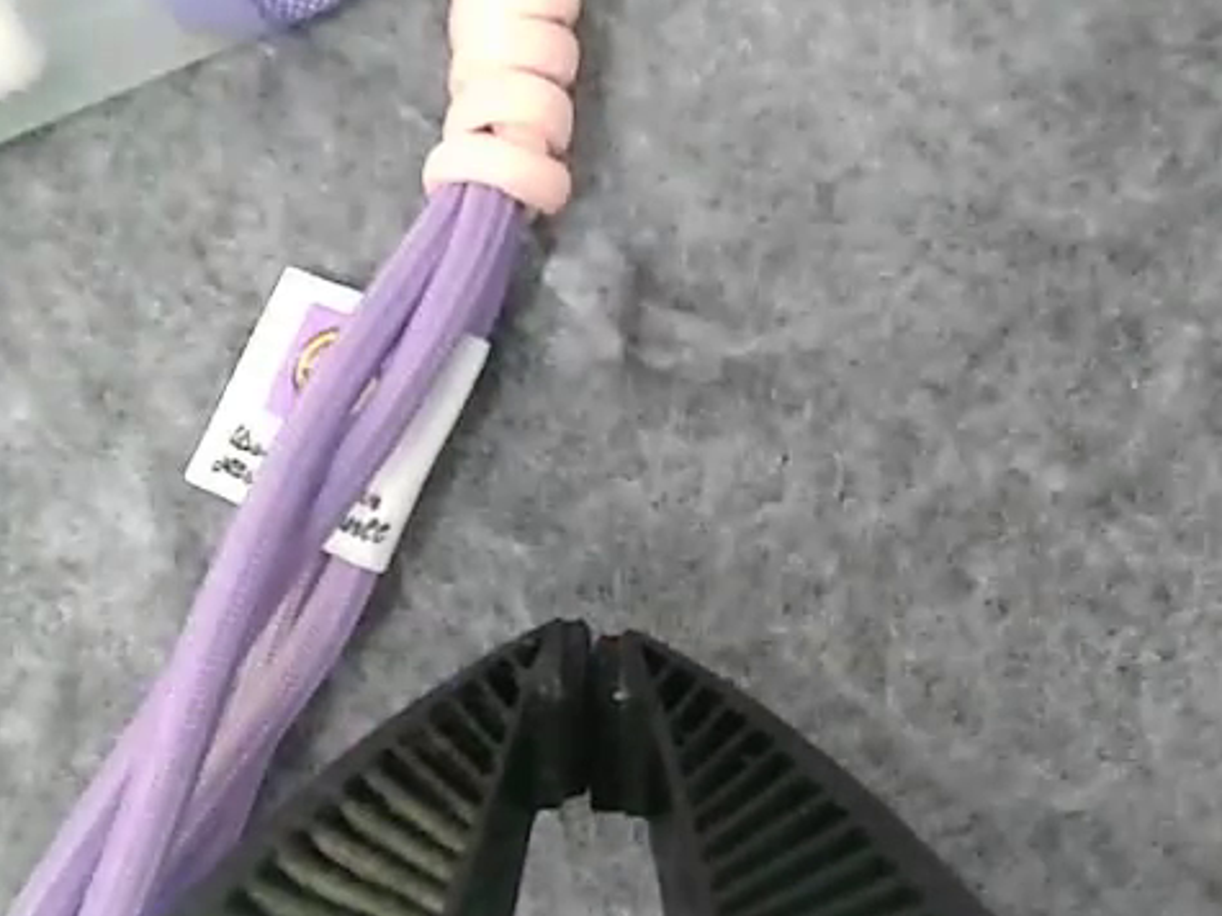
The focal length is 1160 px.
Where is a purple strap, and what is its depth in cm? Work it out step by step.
Position in the image: (163, 811)
Edges: (211, 563), (346, 639)
Size in the image = sqrt((346 - 211)^2 + (639 - 563)^2) = 155 px
Actual size ≈ 1.7 cm
Distance from the camera = focal length * actual size / size in the image = 1160 * 1.7 / 155 = 12.7 cm
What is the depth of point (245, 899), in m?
0.09
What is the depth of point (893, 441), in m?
0.14
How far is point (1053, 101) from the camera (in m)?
0.14
